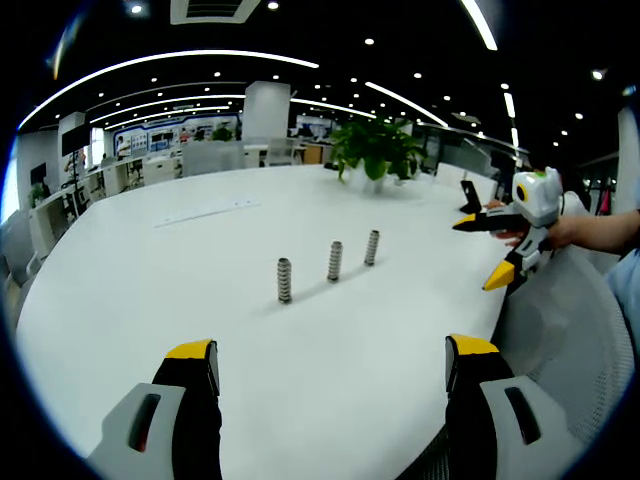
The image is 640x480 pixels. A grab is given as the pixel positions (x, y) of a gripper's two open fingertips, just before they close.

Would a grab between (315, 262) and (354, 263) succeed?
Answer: Yes

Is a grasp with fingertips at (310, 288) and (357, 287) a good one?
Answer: No

